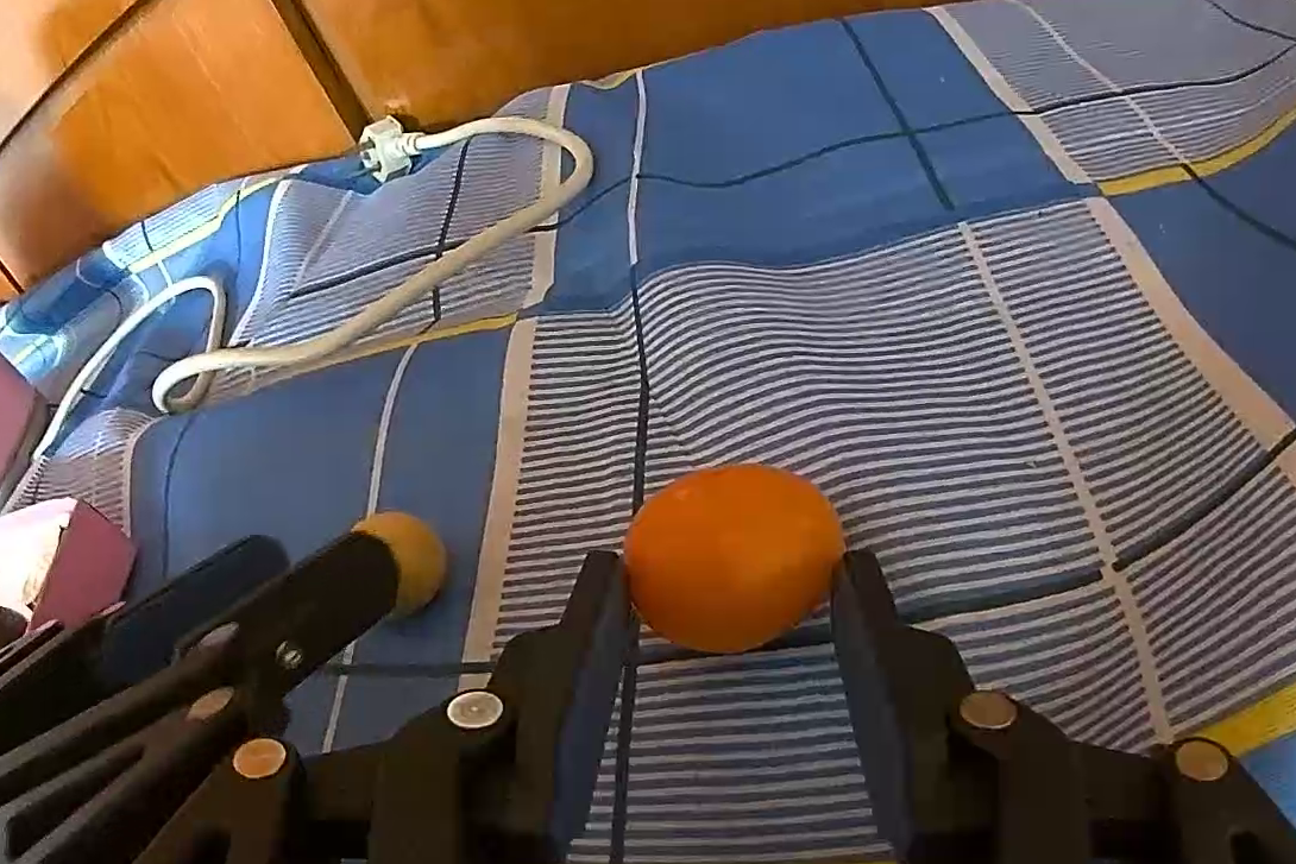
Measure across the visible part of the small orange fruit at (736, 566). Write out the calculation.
Real size ~ 3.1 cm
Opposite edges: (718, 467), (752, 647)
Size in the image = sqrt((752 - 718)**2 + (647 - 467)**2) = 183 px
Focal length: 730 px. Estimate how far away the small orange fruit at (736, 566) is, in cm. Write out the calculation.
Depth = focal length * real size / size in the image = 730 * 3.1 / 183 = 12.4 cm
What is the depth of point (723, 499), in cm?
12.1
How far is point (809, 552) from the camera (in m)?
0.12
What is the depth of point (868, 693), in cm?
9.0
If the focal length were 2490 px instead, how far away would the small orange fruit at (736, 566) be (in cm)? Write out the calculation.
Depth = focal length * real size / size in the image = 2490 * 3.1 / 183 = 42.2 cm
